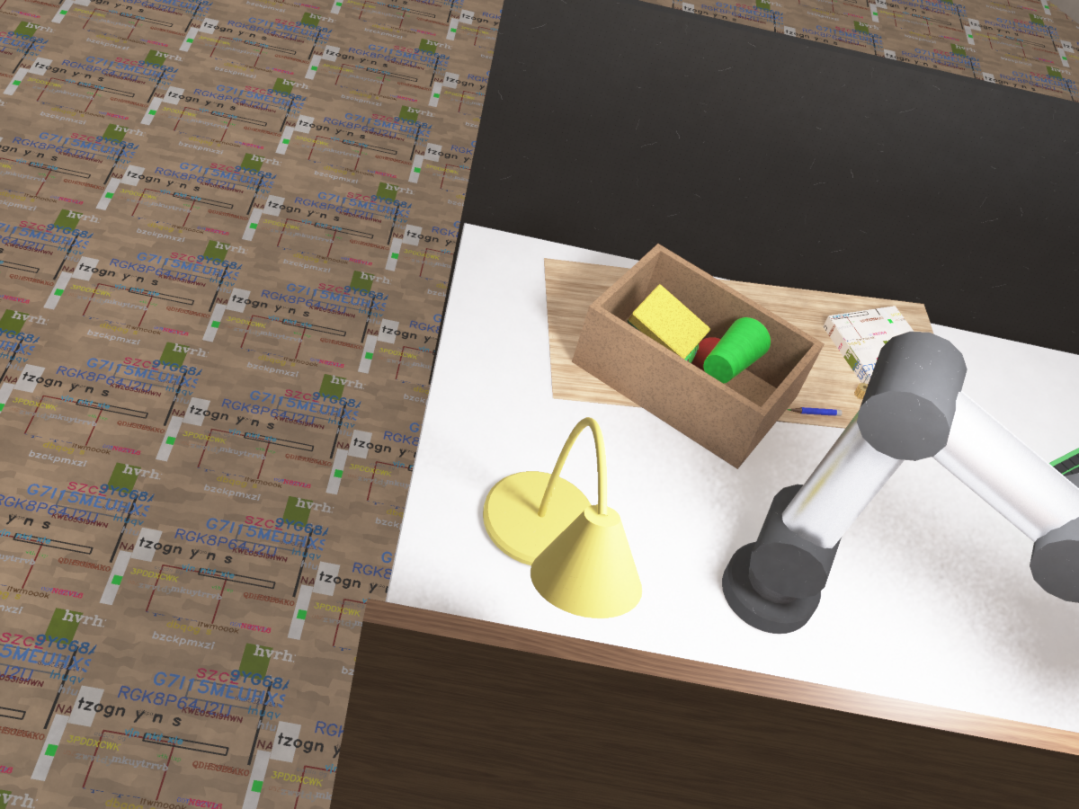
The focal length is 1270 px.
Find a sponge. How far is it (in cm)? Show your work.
Position in the image: (668, 322)
Endpoints: (643, 302), (693, 347)
Size in the image = √((693 - 643)² + (347 - 302)²) = 67 px
Real size ≈ 9.9 cm
Distance = focal length × real size / size in the image = 1270 × 9.9 / 67 = 187.7 cm
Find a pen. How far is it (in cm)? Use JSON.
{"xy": [817, 411], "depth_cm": 196.0}
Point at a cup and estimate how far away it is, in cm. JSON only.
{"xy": [737, 350], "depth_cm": 185.0}
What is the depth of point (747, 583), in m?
1.684
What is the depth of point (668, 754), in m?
1.034
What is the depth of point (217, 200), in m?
3.161
